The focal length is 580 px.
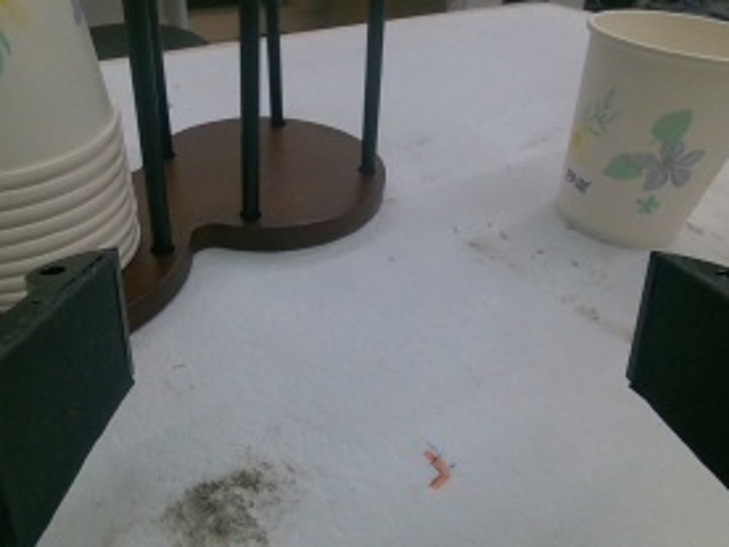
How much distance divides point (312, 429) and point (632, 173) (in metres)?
0.161

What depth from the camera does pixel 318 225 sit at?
0.223 metres

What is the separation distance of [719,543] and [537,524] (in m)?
0.043

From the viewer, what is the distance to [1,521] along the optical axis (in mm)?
60

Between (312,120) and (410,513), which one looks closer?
(410,513)

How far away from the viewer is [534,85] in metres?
0.418

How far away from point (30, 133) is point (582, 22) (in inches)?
23.96

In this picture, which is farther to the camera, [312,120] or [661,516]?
[312,120]

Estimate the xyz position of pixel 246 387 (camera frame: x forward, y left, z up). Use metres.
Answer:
(0.164, 0.034, -0.033)

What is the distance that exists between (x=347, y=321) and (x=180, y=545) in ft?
0.288

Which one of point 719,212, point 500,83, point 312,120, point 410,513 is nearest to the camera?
point 410,513

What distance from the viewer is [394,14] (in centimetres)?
252.3

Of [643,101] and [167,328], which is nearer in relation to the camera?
[167,328]

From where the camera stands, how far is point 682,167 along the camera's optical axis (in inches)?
8.82

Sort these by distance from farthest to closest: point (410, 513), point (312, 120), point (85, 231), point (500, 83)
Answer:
point (500, 83) > point (312, 120) > point (85, 231) > point (410, 513)

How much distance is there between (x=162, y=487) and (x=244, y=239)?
10.4 cm

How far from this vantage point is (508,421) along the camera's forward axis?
0.165m

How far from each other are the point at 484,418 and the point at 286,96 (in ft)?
0.848

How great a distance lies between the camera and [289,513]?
0.134 meters

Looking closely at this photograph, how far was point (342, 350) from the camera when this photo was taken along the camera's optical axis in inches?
7.09

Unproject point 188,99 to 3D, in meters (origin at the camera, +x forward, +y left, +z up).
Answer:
(0.339, 0.106, 0.105)

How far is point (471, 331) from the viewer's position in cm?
19.4

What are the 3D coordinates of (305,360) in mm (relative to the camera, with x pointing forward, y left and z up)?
(175, 18, -27)
